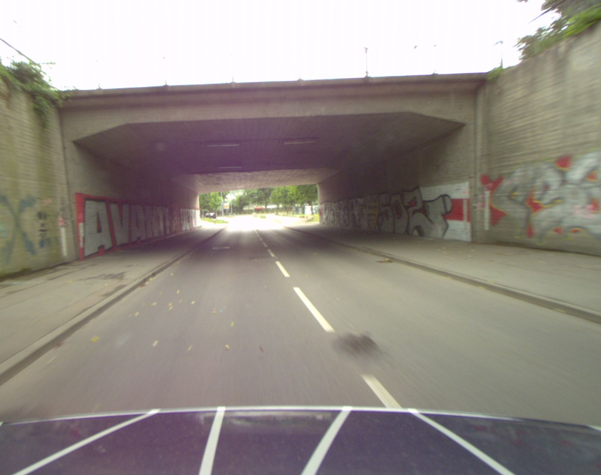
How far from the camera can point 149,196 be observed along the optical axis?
2198cm

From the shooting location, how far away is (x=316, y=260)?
44.5ft

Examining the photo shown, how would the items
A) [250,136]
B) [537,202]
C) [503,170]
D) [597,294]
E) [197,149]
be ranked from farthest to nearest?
[197,149] → [250,136] → [503,170] → [537,202] → [597,294]

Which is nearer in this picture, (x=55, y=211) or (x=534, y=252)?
(x=55, y=211)

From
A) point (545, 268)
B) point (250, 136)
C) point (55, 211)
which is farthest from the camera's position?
point (250, 136)

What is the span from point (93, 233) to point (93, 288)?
6.27 metres

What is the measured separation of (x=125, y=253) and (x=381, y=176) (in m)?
15.0

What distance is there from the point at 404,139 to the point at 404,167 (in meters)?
2.71

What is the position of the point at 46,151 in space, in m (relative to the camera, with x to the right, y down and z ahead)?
(-8.13, -2.75, 10.40)

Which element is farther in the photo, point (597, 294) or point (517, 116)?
point (517, 116)

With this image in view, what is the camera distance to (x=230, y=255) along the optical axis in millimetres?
15597

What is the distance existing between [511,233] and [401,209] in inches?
304

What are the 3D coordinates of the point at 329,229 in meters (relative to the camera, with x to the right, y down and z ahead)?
(2.00, -0.73, 31.62)

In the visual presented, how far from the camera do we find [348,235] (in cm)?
2354

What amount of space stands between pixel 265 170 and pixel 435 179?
13311 millimetres

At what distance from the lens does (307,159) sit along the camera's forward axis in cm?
2280

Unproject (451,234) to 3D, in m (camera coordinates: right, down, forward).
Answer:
(5.61, -0.17, 16.20)

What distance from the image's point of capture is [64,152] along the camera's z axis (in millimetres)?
11543

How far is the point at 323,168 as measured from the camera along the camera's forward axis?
28532 millimetres

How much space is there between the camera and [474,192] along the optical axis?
14.7 metres

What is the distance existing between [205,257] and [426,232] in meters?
9.89

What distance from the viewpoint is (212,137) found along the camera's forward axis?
14.7 meters

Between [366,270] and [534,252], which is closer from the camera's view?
[366,270]
